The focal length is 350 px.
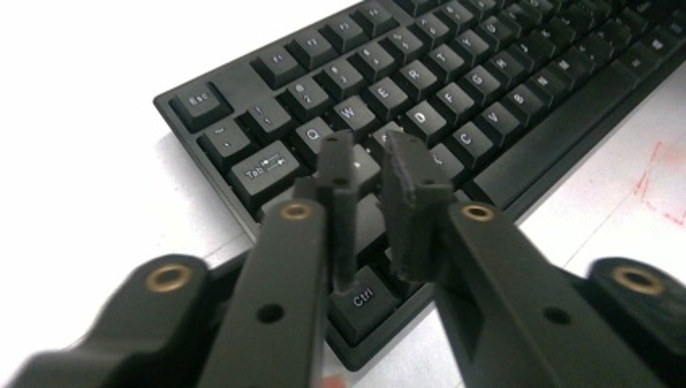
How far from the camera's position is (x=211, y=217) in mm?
139

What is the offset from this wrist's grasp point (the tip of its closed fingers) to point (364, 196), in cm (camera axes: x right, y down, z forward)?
(0.3, 0.6, 2.5)

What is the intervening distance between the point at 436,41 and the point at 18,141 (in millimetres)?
188

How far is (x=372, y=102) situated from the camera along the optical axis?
14.9 cm

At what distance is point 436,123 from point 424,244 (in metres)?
0.09

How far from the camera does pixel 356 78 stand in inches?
5.96

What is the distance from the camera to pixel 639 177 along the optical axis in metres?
0.17

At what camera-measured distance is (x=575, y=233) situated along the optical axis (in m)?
0.15

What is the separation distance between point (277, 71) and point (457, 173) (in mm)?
85

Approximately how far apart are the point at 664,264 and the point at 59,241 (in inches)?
9.66

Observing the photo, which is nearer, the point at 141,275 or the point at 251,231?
the point at 141,275

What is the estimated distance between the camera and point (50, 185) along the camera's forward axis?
0.14 meters

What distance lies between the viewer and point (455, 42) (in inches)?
6.69

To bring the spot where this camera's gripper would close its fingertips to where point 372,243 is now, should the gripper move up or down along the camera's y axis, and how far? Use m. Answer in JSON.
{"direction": "down", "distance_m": 0.022}

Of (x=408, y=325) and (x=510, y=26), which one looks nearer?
(x=408, y=325)

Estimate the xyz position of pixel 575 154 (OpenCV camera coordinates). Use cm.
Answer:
(10.4, -1.8, 15.6)

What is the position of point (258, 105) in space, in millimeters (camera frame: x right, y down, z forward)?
(-34, -35, 140)

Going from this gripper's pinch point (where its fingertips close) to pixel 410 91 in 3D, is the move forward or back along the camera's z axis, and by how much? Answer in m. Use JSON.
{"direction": "forward", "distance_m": 0.048}

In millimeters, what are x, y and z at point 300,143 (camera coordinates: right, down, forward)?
(-17, -20, 136)

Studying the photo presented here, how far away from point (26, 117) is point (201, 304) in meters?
0.16

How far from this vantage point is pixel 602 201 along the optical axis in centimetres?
16.3

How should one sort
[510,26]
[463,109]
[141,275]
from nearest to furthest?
[141,275], [463,109], [510,26]

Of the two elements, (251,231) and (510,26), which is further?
(510,26)

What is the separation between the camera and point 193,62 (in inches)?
6.80

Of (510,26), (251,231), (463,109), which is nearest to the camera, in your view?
(251,231)

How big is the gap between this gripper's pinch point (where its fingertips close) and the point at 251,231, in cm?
4.3

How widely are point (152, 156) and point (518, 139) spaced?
0.520 ft
